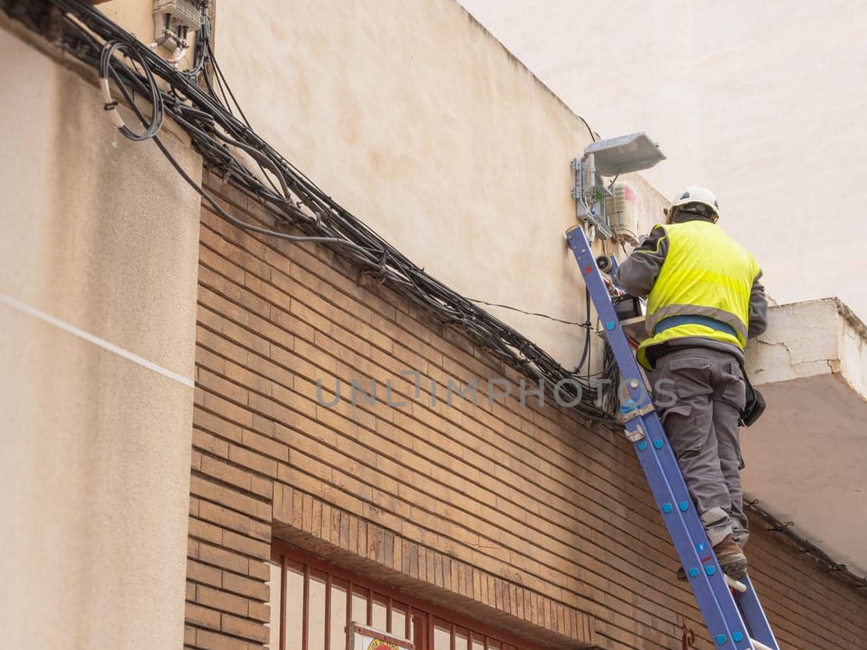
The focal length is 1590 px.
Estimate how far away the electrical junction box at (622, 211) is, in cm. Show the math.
Endpoints: (622, 180), (623, 244)
Physical size ≈ 32.7 cm
Size in the image = √((623 − 622)² + (244 − 180)²) = 64 px
Depth = focal length × physical size ÷ size in the image = 1590 × 32.7 ÷ 64 = 812.4 cm
